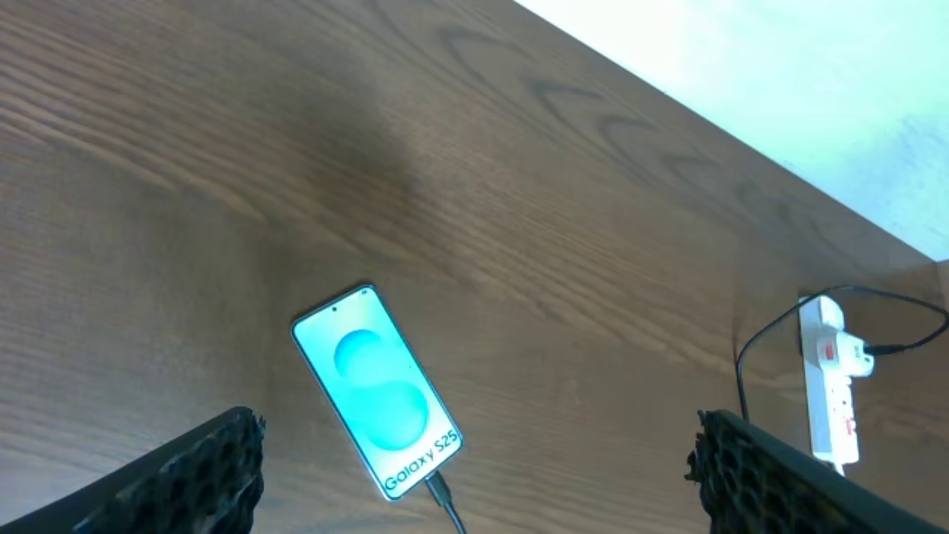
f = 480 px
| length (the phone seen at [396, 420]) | 145mm |
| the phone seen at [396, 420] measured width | 68mm |
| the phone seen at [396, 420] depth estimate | 351mm |
